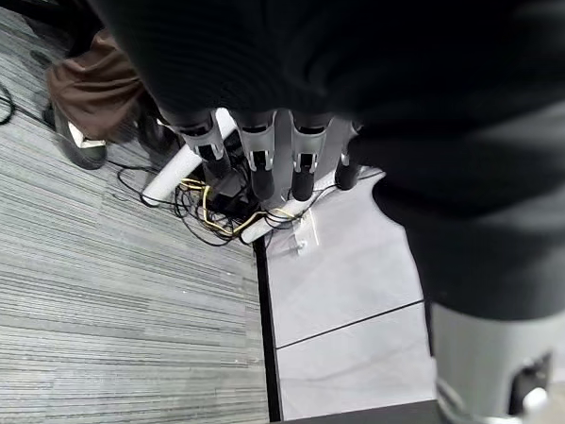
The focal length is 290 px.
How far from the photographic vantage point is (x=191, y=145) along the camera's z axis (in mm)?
129

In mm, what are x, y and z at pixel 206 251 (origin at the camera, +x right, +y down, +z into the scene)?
(-222, 115, 822)

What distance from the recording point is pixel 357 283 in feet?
2.349

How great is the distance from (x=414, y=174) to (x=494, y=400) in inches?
2.88

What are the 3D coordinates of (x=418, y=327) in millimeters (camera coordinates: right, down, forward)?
(289, 246, 594)

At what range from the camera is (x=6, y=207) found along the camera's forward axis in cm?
53.3

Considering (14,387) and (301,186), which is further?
(14,387)

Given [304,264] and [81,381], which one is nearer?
[81,381]

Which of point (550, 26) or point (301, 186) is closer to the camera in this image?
point (550, 26)

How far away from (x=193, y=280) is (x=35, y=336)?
335 mm

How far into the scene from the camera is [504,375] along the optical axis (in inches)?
2.86

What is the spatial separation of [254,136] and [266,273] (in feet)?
2.658

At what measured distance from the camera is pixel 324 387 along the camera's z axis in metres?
0.653

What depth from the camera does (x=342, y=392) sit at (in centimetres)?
62.6

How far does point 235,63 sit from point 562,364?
26.24 inches

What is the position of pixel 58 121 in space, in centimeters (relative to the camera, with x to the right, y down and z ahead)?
(-48.9, -19.6, 64.8)

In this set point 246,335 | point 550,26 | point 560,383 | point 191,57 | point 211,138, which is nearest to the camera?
point 550,26

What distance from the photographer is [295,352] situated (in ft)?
2.411

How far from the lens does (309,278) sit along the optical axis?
31.72 inches

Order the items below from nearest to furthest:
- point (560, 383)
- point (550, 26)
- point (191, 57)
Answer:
point (550, 26) < point (191, 57) < point (560, 383)

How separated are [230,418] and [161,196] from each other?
56.4 centimetres

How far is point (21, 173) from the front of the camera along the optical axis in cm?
58.3
